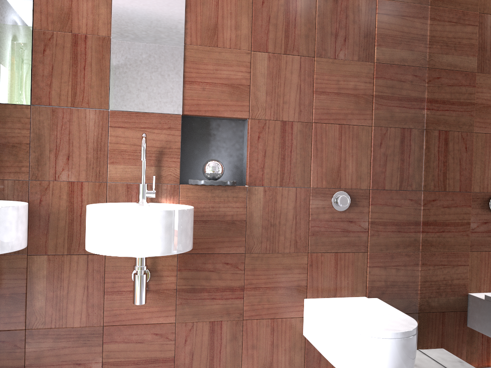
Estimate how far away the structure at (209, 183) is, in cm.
197.3
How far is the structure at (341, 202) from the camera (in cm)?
208.9
